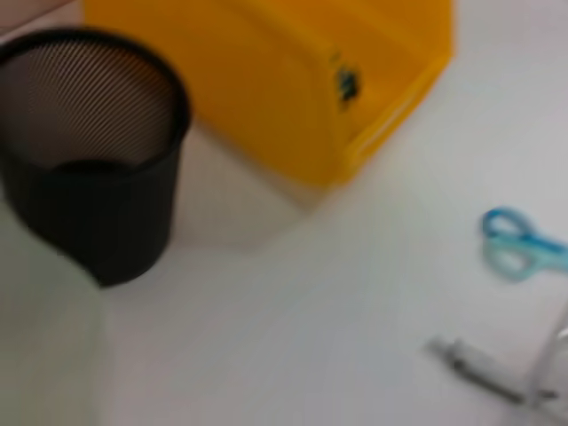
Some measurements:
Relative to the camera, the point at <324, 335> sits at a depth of thirty centimetres.
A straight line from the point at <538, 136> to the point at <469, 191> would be nine centimetres long.
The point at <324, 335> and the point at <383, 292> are five centimetres apart.
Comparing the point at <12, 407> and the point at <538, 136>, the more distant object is the point at <538, 136>.
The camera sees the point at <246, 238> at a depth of thirty-two centimetres.
